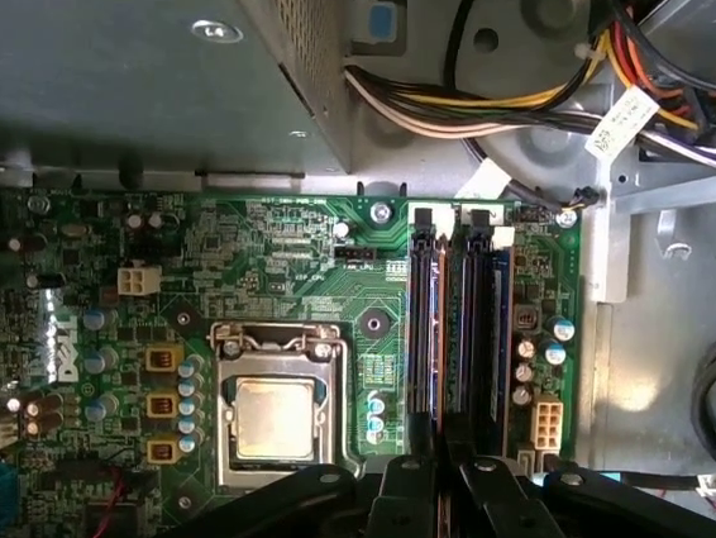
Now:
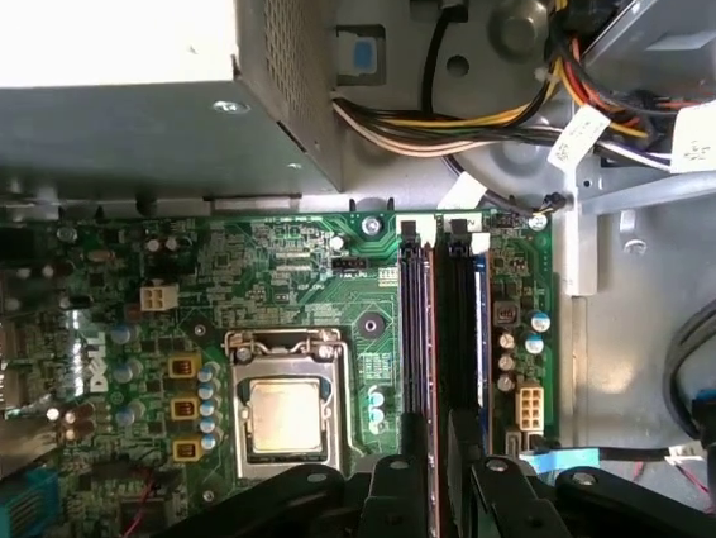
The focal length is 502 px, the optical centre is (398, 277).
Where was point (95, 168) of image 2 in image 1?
[61, 124]
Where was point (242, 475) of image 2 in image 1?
[223, 482]
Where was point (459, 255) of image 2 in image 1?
[478, 250]
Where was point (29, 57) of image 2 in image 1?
out of view
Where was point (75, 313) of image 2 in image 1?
[45, 293]
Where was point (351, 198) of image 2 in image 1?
[359, 180]
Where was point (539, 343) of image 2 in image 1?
[561, 353]
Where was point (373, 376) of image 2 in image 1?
[374, 380]
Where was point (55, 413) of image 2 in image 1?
[15, 403]
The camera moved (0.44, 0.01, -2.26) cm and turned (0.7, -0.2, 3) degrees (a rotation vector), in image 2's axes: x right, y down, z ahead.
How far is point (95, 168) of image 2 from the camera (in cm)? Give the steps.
In image 1: (61, 124)
Lens distortion: small
Corrected for the turn = (61, 124) rotated by (-0.7, 0.2, -3) degrees = (57, 149)
Parallax in x = 57 - 95 = -38 px
Pixels from centre = 57 - 398 = -341 px
Depth = (focal length * move right - pixels from centre * move ahead) / parallax = (502 * 0.44 - (-341) * (-2.26)) / (-38) = (220.88 - 770.66) / (-38) = -549.78 / (-38) = 14.5 cm
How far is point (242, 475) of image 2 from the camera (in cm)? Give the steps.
In image 1: (223, 482)
Lens distortion: small
Corrected for the turn = (223, 482) rotated by (-0.7, 0.2, -3) degrees = (235, 498)
Parallax in y = 498 - 475 = 23 px
Pixels from centre = 498 - 277 = 221 px
Depth = (focal length * move down - pixels from centre * move ahead) / parallax = (502 * 0.01 - 221 * (-2.26)) / 23 = (5.02 - (-499.46)) / 23 = 504.48 / 23 = 21.9 cm
